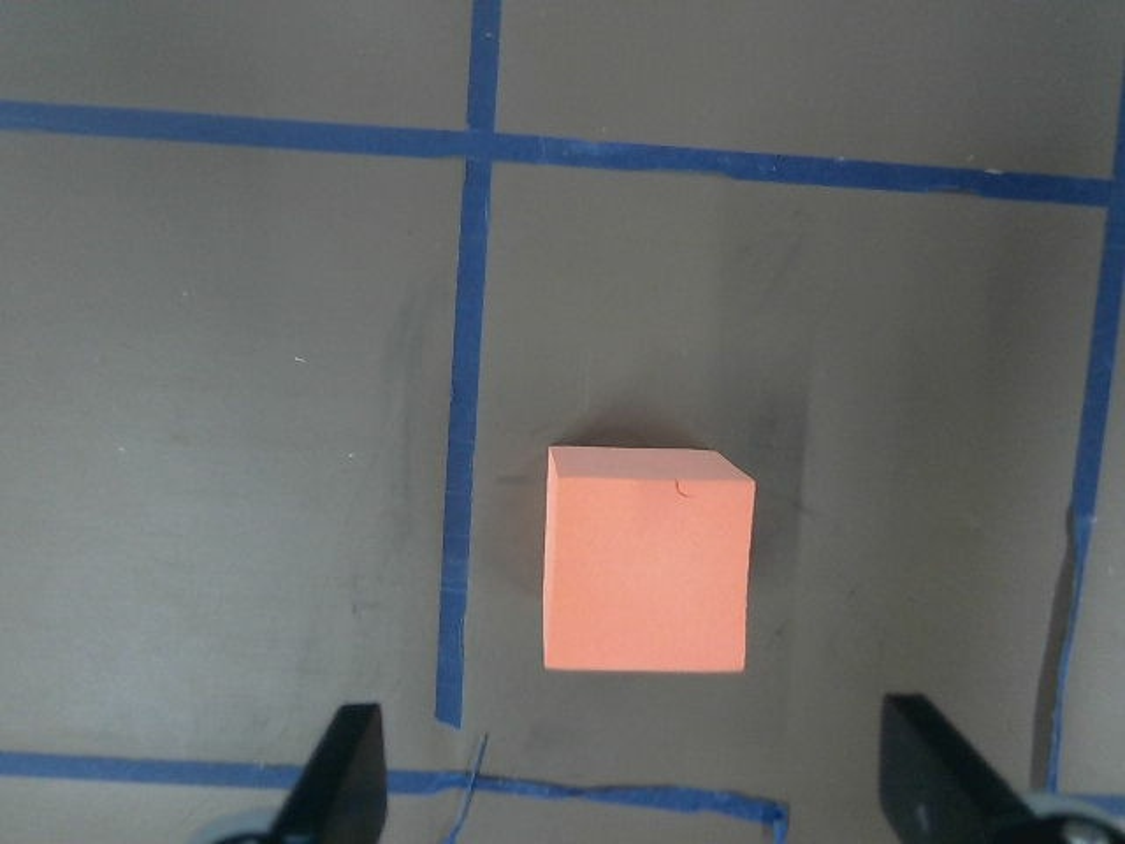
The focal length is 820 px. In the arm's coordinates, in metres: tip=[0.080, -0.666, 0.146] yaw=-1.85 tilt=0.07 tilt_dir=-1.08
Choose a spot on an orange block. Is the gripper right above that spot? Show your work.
Orange block: pixel (649, 560)
Where the gripper would land: (594, 598)
Gap right in the image ~ 0.016 m
Gap up in the image ~ 0.012 m
Image right, in the arm's axes = (cos(yaw), sin(yaw)) = (cos(-1.85), sin(-1.85)) = (-0.276, -0.961)
Image up, in the arm's axes = (-sin(yaw), cos(yaw)) = (0.961, -0.276)
Move = gap right * image right + gap up * image up = 0.016 * (-0.276, -0.961) + 0.012 * (0.961, -0.276) = (0.007, -0.019) m
New position = tip + move = (0.080, -0.666) + (0.007, -0.019) = (0.087, -0.685) m
Distance to move = sqrt(0.007**2 + (-0.019)**2) = 0.02025 m
Lined up (within 0.02 m)? 0.02025 >= 0.02, so no
